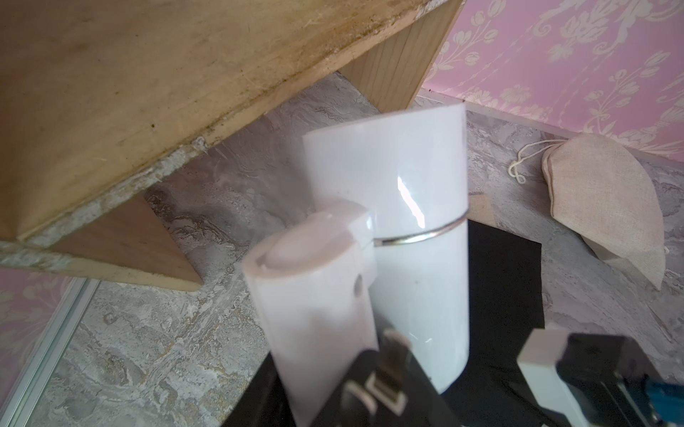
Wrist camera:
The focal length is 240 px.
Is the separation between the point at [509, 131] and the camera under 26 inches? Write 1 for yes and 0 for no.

1

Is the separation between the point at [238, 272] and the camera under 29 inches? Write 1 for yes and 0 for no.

1

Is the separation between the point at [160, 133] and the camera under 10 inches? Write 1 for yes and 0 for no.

1

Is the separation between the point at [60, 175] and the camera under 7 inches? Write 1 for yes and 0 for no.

1

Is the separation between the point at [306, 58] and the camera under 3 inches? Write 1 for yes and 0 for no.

0

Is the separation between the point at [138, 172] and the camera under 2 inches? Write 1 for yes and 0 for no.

0

